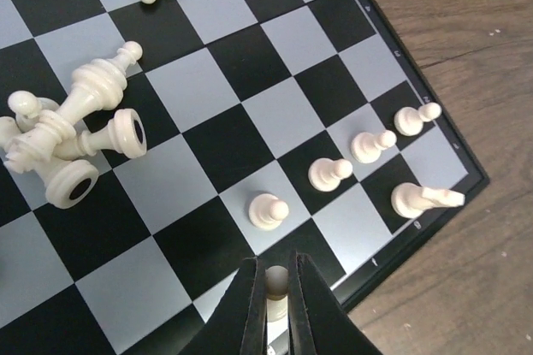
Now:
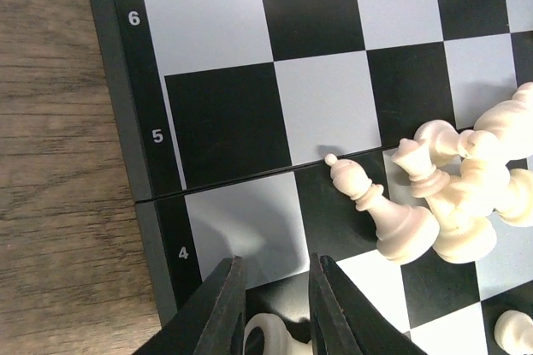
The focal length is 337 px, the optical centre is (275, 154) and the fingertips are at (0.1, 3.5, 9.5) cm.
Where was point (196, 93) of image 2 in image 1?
out of view
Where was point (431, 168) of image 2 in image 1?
[11, 136]
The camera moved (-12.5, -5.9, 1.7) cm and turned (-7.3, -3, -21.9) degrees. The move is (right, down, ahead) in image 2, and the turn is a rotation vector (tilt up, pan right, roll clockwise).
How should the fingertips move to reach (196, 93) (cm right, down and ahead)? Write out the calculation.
Match in image 1: out of view, so can't triangulate
Depth by eye ≈ 9.4 cm
Right of the camera = (x - centre x) · depth / focal length = (196 - 275) · 9.4 / 337 = -2.2 cm
Down from the camera = (y - centre y) · depth / focal length = (93 - 154) · 9.4 / 337 = -1.7 cm
From the fingertips = (right, down, depth) - fingertips = (-2.2, -1.7, 9.4) - (0.1, 3.5, 9.5) = (-2.3, -5.2, -0.1) cm
Between the fingers? no
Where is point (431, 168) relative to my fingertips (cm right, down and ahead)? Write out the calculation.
Match in image 1: (11, 136)
Lens distortion: small
Corrected for the turn = (11, 136) rotated by (7.3, 3, 21.9) degrees = (63, 1)
Shift in x = 63 - 431 = -368 px
Pixels from centre = 63 - 275 = -212 px
Depth = (focal length · move right - pixels from centre · move ahead) / shift = (337 · (-12.5) - (-212) · 1.7) / (-368) = (-4212.5 - (-360.4)) / (-368) = -3852.1 / (-368) = 10.5 cm
Right of the camera = (x - centre x) · depth / focal length = (431 - 275) · 10.5 / 337 = 4.9 cm
Down from the camera = (y - centre y) · depth / focal length = (168 - 154) · 10.5 / 337 = 0.4 cm
From the fingertips = (right, down, depth) - fingertips = (4.9, 0.4, 10.5) - (0.1, 3.5, 9.5) = (4.8, -3.1, 1.0) cm
Between the fingers? no
